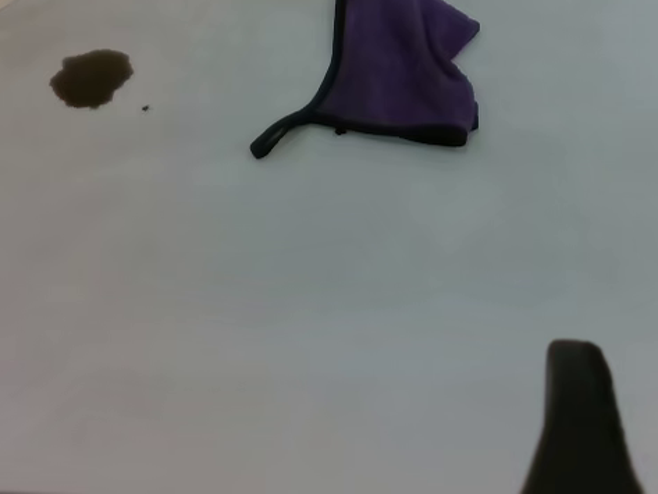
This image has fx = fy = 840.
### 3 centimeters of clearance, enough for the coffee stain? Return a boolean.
False

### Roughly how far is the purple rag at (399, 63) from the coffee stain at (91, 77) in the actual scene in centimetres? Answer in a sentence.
Taking depth into account, the purple rag and the coffee stain are 21.2 centimeters apart.

